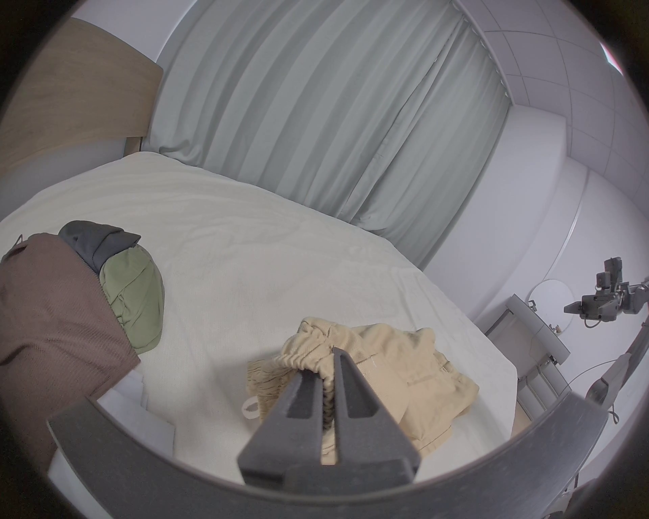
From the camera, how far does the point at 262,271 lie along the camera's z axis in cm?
35.7

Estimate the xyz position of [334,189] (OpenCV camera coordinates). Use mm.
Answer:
(72, -512, 1214)

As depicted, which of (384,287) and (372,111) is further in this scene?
(372,111)

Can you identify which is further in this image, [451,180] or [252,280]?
[451,180]

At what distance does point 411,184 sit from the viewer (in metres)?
1.331

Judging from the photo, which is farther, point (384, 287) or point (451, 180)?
point (451, 180)

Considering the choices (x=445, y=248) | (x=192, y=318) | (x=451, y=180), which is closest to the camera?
(x=192, y=318)

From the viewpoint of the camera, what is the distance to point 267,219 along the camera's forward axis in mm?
612

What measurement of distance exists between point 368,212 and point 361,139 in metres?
0.565

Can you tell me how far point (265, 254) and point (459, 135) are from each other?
6.391 feet

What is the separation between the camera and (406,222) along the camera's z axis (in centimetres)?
157.2

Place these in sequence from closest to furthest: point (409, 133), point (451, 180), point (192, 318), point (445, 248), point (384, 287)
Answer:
1. point (192, 318)
2. point (384, 287)
3. point (409, 133)
4. point (451, 180)
5. point (445, 248)

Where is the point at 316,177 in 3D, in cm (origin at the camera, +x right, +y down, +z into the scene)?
(-5.2, -54.2, 109.5)

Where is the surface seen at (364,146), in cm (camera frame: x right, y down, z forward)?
(28.6, -79.8, 108.1)

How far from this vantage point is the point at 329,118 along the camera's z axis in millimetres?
900

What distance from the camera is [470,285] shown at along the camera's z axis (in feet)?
5.178

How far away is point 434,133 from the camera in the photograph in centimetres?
109.6

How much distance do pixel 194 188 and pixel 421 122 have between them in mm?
1543

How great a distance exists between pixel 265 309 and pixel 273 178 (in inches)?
38.67

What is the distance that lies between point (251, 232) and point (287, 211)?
0.401 metres

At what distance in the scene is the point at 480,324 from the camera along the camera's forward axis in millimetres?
1526

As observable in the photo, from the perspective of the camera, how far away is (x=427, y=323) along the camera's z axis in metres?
0.510

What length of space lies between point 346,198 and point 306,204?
314 millimetres
